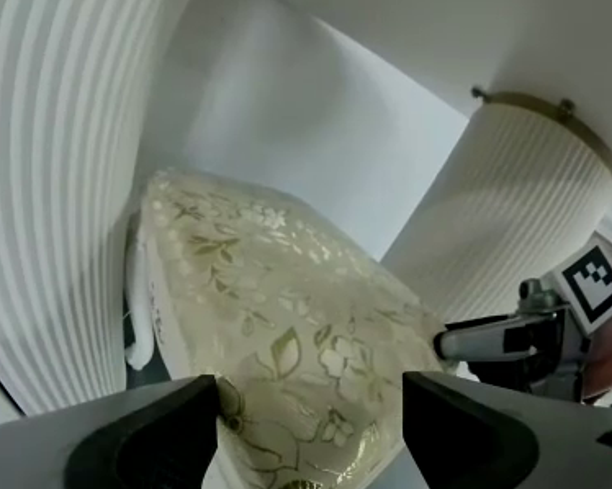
<question>how far away is the point at (112, 126) from the camera in this shot</question>
<answer>0.133m.</answer>
<question>how far away is the point at (157, 59) from the camera in this shot</question>
<answer>0.149m.</answer>
<question>how far away is the point at (172, 406) from the camera in this shot</question>
<answer>0.058m.</answer>
<question>how far away is the point at (447, 46) from the camera in this shot</question>
<answer>0.294m.</answer>
<question>how far away is the point at (205, 38) from the camera in this shot</question>
<answer>0.370m.</answer>
<question>how far away is the point at (468, 98) from the camera in this shot</question>
<answer>0.372m.</answer>
